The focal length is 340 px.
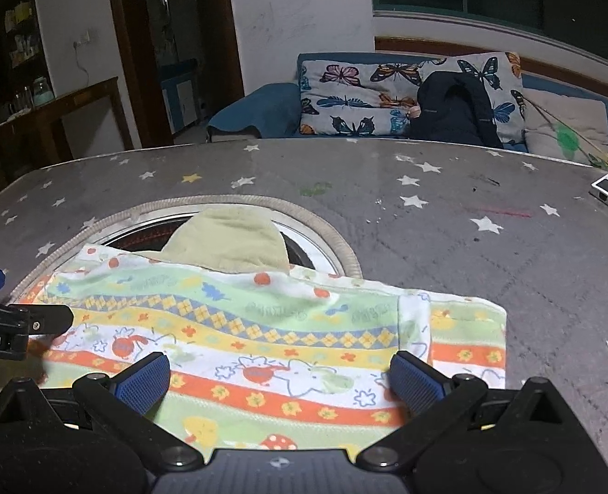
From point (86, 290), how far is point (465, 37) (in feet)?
7.731

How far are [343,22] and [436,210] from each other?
5.797 ft

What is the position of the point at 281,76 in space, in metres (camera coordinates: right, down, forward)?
(-0.114, -0.998, 1.822)

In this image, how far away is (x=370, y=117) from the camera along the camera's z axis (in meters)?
1.469

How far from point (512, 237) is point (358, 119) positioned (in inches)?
53.18

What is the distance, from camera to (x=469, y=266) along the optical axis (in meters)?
0.224

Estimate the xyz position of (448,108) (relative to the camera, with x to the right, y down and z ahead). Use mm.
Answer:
(576, -556, 1199)

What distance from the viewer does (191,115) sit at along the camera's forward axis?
3.112 meters

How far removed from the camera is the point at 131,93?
2004mm

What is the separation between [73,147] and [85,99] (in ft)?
2.442

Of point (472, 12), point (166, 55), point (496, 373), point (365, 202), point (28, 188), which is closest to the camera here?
point (496, 373)

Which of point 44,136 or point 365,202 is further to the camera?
point 44,136

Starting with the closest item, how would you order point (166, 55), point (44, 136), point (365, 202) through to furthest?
point (365, 202) < point (44, 136) < point (166, 55)

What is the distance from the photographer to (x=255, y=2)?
156.9cm

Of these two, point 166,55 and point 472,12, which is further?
point 166,55

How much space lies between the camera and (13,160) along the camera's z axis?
2460 millimetres

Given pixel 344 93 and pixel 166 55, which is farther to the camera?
pixel 166 55

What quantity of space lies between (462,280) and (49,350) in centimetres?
27.2

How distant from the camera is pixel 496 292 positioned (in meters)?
0.202

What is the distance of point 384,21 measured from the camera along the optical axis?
175.1cm

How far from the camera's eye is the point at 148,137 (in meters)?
2.194

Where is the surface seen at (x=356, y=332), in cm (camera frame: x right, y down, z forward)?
(2.7, 4.3, 17.0)

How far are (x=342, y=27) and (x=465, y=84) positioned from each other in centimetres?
82.2
